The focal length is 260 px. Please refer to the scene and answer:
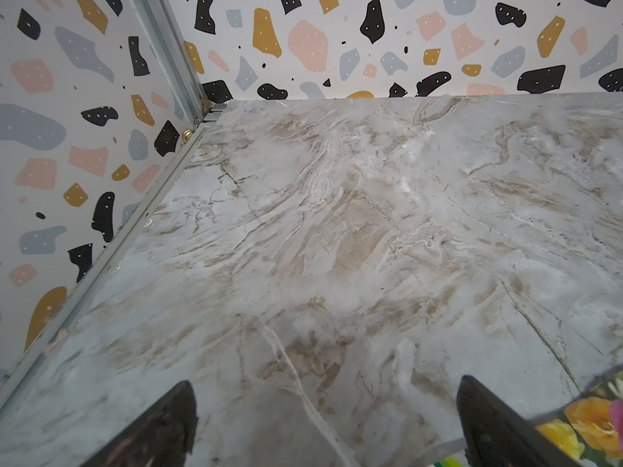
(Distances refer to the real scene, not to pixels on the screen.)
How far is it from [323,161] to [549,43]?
1.083 feet

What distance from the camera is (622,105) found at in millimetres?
310

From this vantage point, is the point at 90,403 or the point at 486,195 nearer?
the point at 90,403

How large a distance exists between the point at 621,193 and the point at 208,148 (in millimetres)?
442

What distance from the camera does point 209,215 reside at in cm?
27.1

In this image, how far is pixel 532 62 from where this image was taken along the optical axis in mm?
342

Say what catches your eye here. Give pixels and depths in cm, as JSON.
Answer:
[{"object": "bare marble table", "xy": [322, 222], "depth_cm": 24.7}]

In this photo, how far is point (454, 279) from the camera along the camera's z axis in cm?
19.3

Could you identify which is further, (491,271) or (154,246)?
(154,246)

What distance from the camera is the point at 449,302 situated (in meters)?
0.18

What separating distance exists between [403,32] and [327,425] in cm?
41.9

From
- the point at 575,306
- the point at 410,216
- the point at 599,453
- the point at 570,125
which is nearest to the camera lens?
the point at 599,453

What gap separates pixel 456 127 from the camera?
32.1 cm

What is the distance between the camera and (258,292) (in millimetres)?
206

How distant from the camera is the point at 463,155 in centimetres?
28.6

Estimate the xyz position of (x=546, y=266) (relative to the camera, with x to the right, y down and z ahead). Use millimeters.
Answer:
(182, 24, 190)

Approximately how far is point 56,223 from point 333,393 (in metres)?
0.32

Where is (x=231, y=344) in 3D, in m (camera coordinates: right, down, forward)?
(-0.054, 0.072, 0.182)
